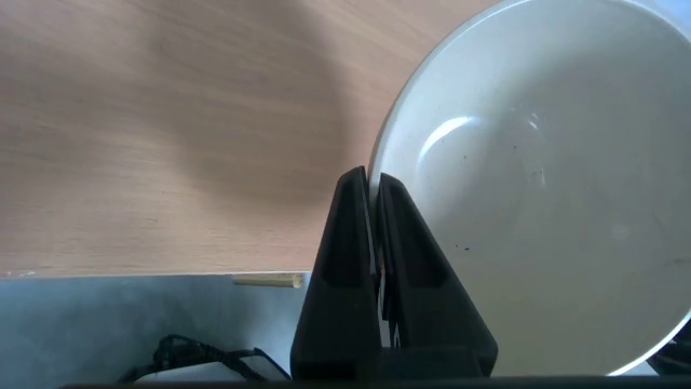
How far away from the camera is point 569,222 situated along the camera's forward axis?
6.38 inches

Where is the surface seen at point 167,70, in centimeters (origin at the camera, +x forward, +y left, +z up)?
(16.8, 8.6, 6.2)

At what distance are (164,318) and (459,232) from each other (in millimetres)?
831

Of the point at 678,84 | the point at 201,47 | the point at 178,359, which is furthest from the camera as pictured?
the point at 178,359

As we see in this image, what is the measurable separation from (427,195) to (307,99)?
10.5cm

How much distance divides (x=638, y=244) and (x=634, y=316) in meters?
0.030

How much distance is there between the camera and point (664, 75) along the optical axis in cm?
12.7

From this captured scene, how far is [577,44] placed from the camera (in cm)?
13.1

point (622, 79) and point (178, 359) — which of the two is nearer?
point (622, 79)

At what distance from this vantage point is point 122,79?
154 millimetres

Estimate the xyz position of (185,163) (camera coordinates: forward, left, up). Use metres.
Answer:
(0.164, 0.075, 0.017)

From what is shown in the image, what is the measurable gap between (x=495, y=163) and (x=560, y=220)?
41mm

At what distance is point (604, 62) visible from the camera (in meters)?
0.134

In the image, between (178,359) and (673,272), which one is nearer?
(673,272)

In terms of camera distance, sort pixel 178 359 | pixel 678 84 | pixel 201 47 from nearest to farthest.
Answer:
pixel 678 84, pixel 201 47, pixel 178 359

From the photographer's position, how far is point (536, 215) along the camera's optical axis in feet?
0.545

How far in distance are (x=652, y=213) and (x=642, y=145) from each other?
0.029 m

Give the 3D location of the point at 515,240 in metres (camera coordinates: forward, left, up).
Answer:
(0.166, -0.081, -0.020)

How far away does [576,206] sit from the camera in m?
0.161

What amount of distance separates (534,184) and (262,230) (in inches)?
5.38

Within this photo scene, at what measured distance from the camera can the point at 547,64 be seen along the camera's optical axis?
0.140 meters

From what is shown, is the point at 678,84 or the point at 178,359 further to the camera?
the point at 178,359

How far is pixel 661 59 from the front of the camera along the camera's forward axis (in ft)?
0.405
